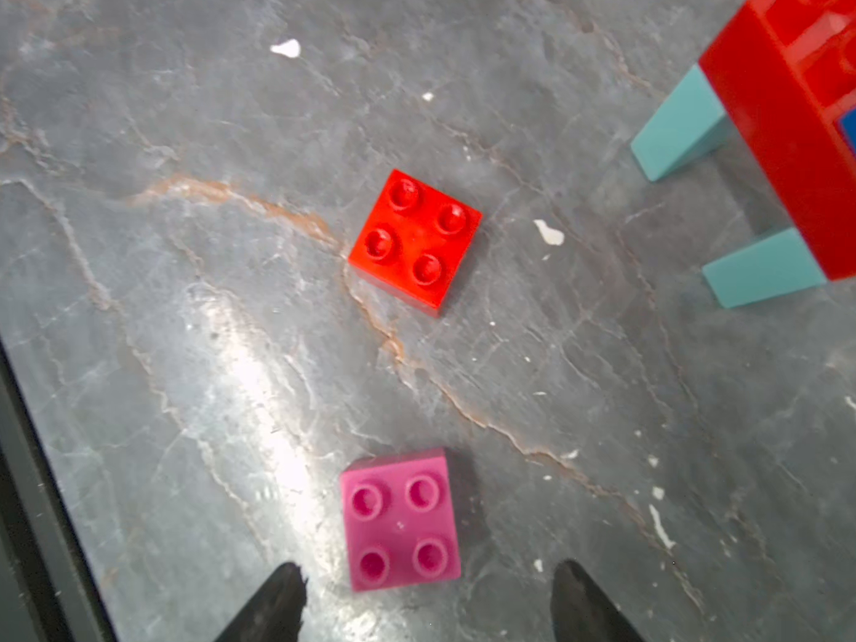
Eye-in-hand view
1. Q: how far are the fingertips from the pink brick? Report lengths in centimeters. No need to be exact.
3 centimeters
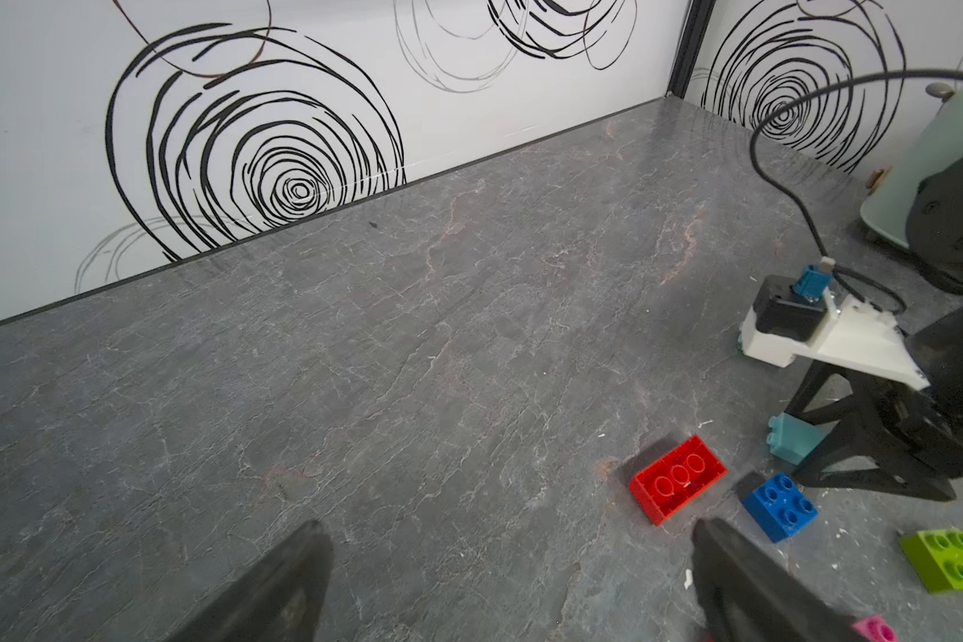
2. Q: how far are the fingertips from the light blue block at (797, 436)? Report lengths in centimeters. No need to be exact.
32 centimeters
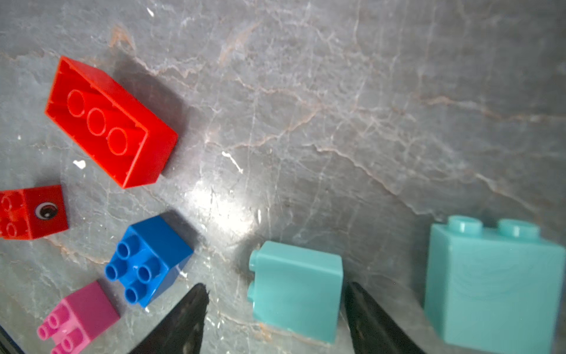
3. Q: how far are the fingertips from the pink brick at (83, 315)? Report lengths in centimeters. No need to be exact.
14 centimeters
